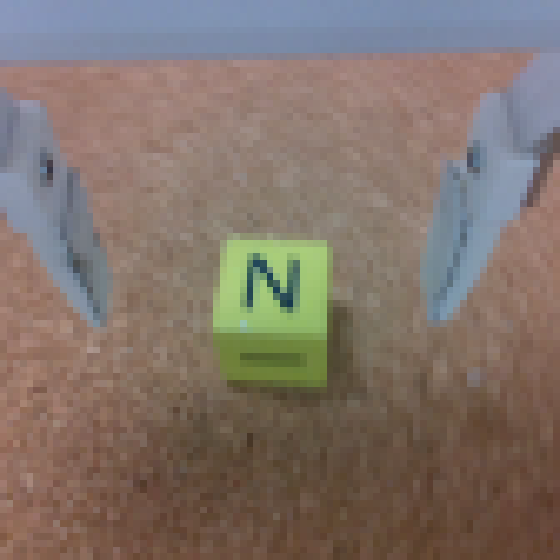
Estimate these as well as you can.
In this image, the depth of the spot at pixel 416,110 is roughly 12 in.
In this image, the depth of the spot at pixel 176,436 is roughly 9 in.
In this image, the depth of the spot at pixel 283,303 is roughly 8 in.
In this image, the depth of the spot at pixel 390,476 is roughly 9 in.
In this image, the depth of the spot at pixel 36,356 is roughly 10 in.
